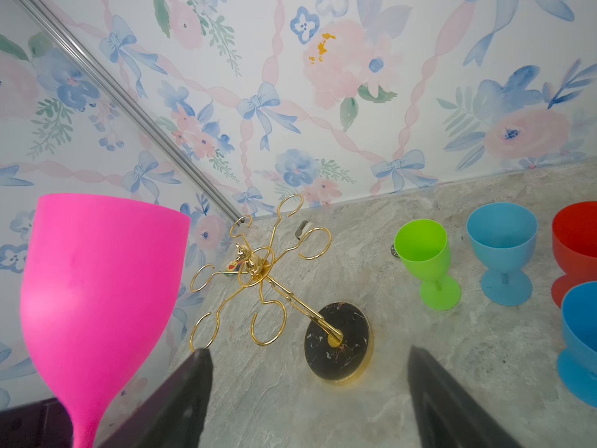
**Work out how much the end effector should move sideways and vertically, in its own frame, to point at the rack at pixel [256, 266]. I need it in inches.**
Left 3.3 inches / down 6.0 inches.

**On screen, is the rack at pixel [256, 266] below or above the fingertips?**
Above.

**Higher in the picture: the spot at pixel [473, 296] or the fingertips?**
The spot at pixel [473, 296].

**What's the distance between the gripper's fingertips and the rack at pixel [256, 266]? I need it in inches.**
12.0 inches.

